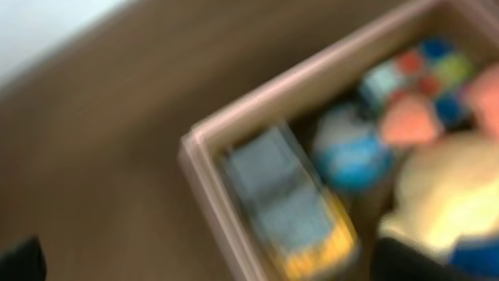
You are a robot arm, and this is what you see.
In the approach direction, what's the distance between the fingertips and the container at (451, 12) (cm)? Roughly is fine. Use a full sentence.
Only counting the approach direction, the container at (451, 12) is forward of the fingertip plane by 16cm.
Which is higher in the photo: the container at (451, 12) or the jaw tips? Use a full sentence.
In the photo, the container at (451, 12) appears higher than the jaw tips.
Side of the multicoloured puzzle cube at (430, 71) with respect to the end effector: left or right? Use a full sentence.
To center on the multicoloured puzzle cube at (430, 71), the arm must translate right.
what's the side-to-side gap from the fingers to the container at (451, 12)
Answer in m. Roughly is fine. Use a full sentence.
Lining my fingers up with the container at (451, 12) takes a sideways move of 0.15m right.
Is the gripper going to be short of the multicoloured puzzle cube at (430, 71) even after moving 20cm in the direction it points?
Nope.
